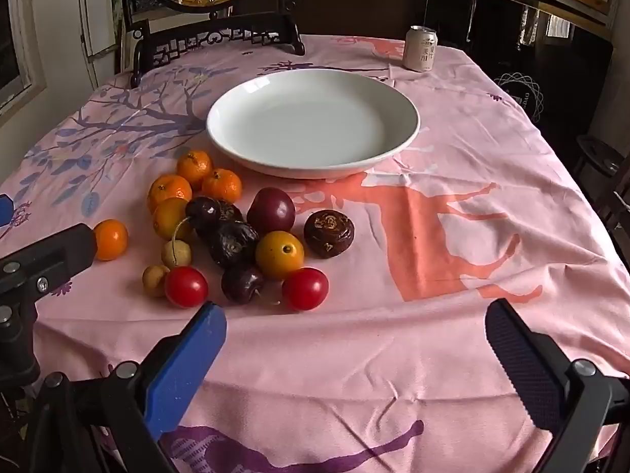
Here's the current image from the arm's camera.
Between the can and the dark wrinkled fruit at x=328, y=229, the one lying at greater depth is the can.
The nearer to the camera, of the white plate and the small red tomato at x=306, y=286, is the small red tomato.
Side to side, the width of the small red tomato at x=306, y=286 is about three centimetres.
